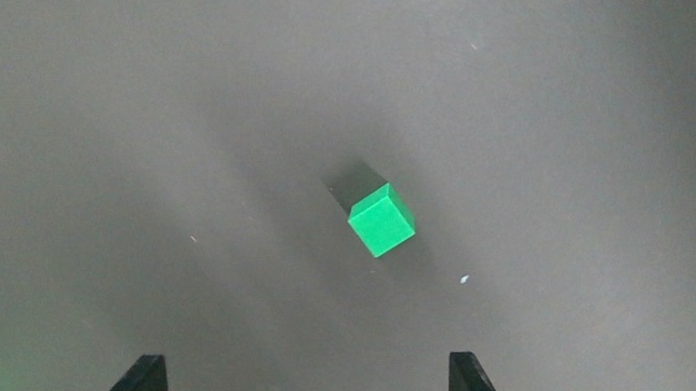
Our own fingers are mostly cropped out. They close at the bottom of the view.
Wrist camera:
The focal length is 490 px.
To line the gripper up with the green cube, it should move 41 millimeters to the right and 33 millimeters up.
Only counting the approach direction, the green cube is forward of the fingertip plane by 198 millimeters.
